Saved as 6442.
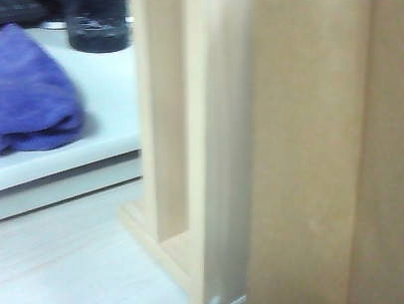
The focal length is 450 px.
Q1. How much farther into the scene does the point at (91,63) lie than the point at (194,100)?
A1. 28.6 cm

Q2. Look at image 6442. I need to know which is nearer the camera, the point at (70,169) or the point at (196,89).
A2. The point at (196,89)

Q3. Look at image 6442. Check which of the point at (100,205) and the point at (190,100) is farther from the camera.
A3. The point at (100,205)

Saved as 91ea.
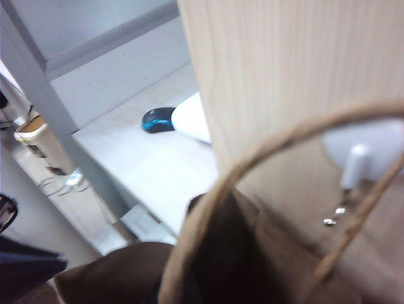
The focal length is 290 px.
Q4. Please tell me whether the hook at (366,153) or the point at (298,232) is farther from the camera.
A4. The point at (298,232)

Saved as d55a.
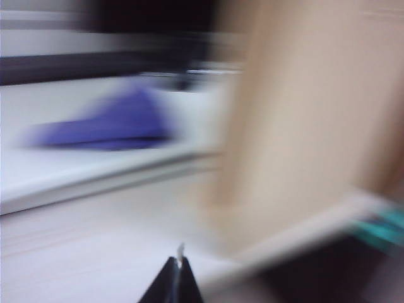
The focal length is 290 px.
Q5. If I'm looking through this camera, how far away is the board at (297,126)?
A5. 24.7 cm

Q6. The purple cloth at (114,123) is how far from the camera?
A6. 34.8 cm

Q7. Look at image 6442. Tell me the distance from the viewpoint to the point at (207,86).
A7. 22.3 cm

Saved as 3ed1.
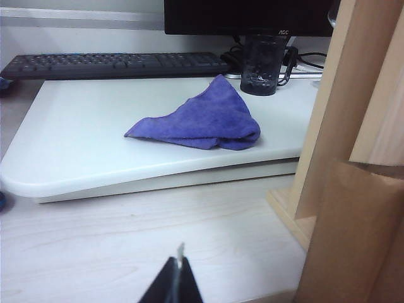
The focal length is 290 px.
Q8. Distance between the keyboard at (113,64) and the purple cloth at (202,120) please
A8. 32.2 cm

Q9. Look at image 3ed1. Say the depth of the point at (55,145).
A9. 35.9 cm

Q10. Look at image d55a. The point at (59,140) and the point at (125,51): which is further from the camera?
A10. The point at (125,51)

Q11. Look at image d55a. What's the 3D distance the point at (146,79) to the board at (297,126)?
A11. 42.2 cm

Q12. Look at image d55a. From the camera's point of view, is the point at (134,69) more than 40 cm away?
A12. Yes

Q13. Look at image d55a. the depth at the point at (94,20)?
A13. 57.9 cm

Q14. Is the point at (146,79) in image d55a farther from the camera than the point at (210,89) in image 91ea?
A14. Yes

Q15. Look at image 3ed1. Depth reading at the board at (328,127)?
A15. 27.4 cm

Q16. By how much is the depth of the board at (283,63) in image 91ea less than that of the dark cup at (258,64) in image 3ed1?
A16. 41.8 cm

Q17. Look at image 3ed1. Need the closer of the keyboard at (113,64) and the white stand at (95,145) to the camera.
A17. The white stand

